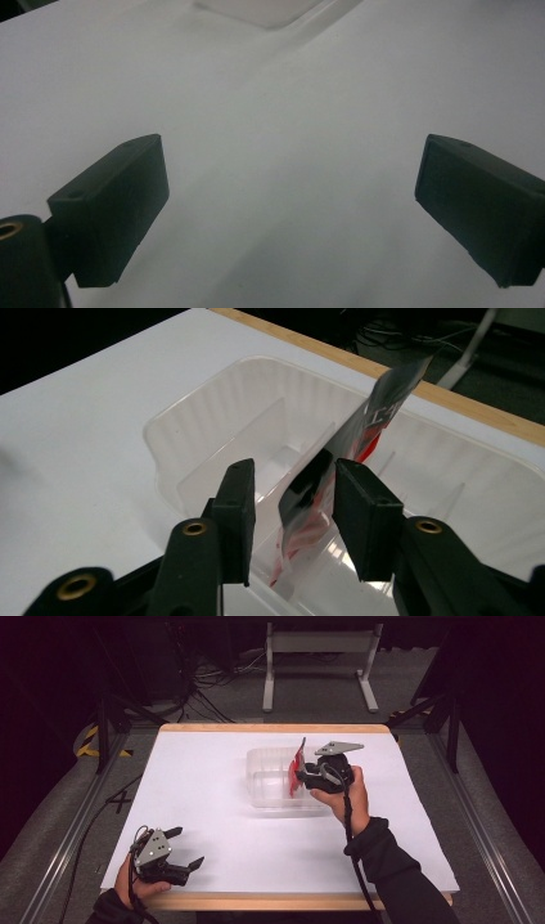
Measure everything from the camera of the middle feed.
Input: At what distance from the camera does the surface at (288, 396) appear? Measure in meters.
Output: Roughly 0.26 meters.
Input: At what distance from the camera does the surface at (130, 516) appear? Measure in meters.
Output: Roughly 0.26 meters.
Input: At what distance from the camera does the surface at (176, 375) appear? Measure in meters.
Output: Roughly 0.39 meters.
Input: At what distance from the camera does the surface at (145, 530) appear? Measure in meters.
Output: Roughly 0.25 meters.
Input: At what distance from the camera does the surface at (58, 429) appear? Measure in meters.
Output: Roughly 0.33 meters.
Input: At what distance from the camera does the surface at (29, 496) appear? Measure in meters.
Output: Roughly 0.27 meters.
